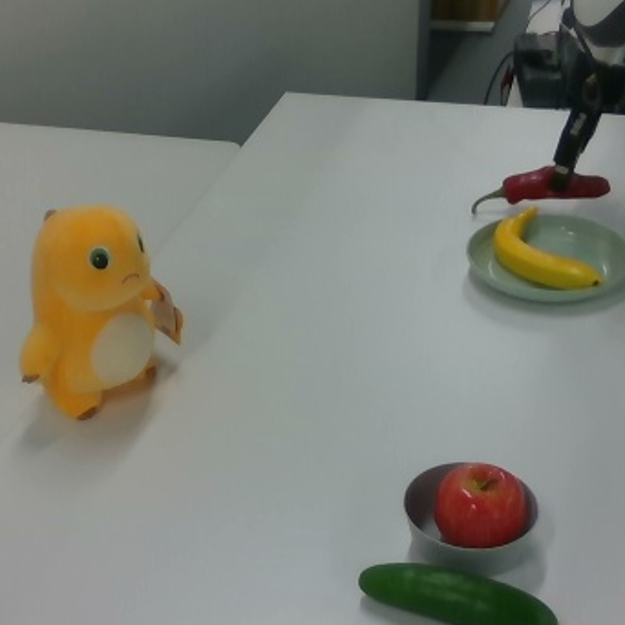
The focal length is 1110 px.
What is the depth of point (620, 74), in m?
1.356
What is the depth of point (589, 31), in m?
1.212
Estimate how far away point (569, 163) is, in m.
1.419
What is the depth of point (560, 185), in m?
1.457
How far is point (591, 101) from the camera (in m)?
1.374
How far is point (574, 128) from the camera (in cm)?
138.5
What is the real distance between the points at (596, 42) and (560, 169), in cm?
24.3
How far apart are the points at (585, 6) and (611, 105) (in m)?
0.204
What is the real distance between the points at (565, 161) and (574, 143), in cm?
4.1
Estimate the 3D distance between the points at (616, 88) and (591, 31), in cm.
17.3
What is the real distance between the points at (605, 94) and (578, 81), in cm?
3.7
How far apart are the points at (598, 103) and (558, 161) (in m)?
0.087
